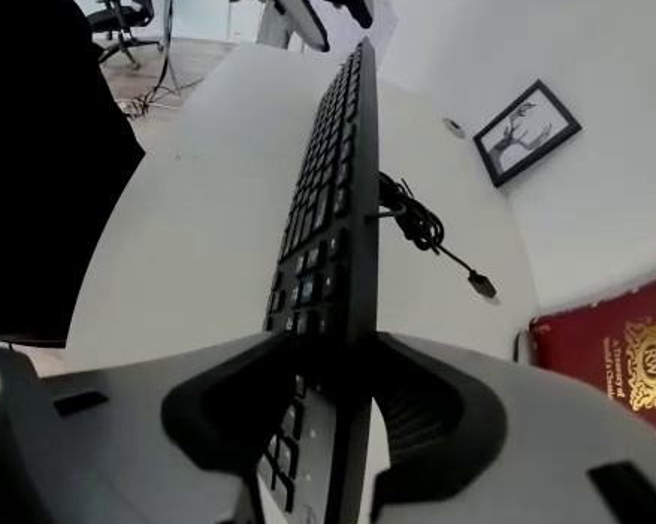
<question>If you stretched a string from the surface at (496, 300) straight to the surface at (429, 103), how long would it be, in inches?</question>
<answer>Approx. 17.7 inches.</answer>
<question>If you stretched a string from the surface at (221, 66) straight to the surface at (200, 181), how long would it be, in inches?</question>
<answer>Approx. 9.6 inches.</answer>
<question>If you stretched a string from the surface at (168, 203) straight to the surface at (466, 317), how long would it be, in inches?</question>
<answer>Approx. 13.7 inches.</answer>
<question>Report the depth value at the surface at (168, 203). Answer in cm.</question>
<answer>Approx. 18.8 centimeters.</answer>
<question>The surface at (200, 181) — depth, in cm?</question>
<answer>Approx. 20.5 centimeters.</answer>
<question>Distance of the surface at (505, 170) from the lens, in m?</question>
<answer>Approx. 0.346 meters.</answer>
